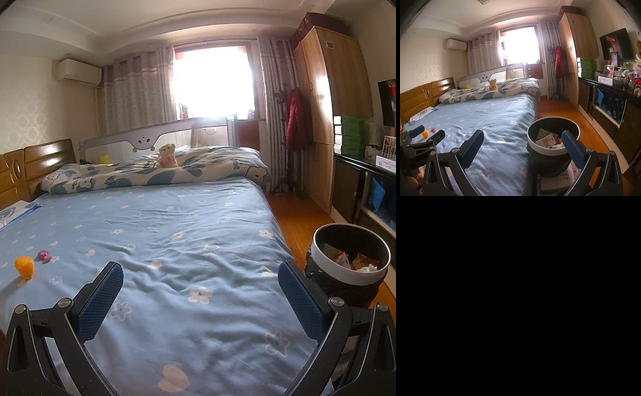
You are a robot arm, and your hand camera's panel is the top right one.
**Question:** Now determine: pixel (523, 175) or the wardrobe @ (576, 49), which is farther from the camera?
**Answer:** The wardrobe @ (576, 49), it's more distant.

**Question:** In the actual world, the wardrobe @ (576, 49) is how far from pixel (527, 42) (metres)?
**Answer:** About 1.41 metres.

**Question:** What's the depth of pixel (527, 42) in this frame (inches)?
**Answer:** That's 84 inches.

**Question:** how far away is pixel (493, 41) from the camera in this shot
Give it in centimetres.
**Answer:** Depth: 202 centimetres.

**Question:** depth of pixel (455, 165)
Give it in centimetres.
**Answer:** About 5 centimetres.

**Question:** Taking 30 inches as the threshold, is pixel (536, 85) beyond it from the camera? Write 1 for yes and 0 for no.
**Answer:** 1

